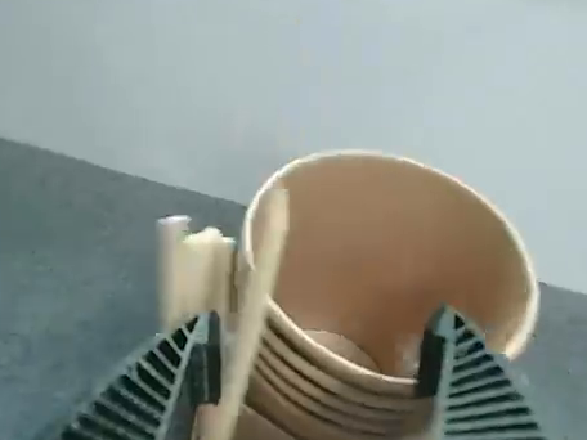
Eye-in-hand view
> Distance of the spot at pixel (62, 326) from the lens (cm)? Leave out the unit.
35.0
> Looking at this photo, what's the depth of the spot at pixel (144, 18) (cm)? Leave out the unit.
42.4
> Which is nearest the camera out of the spot at pixel (211, 125) and the spot at pixel (7, 122)?
spot at pixel (211, 125)
> How far do you reckon the spot at pixel (201, 345) is from the spot at pixel (144, 18) (cm)? Leave out the unit.
36.5
> Give me the range from the camera to the spot at pixel (131, 89). [cm] Leave out the unit.
45.9
